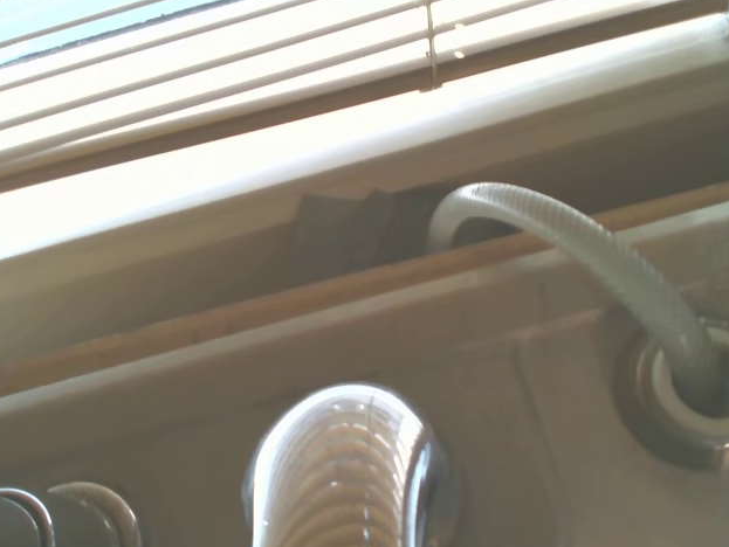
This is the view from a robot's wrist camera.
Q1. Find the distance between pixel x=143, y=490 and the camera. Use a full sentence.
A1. From where the picture was taken, pixel x=143, y=490 is about 0.229 m away.

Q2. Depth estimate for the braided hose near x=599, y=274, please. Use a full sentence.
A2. The depth of the braided hose near x=599, y=274 is 0.203 m.

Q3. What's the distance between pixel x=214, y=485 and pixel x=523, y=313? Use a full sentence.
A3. The real-world distance between pixel x=214, y=485 and pixel x=523, y=313 is approximately 0.115 m.

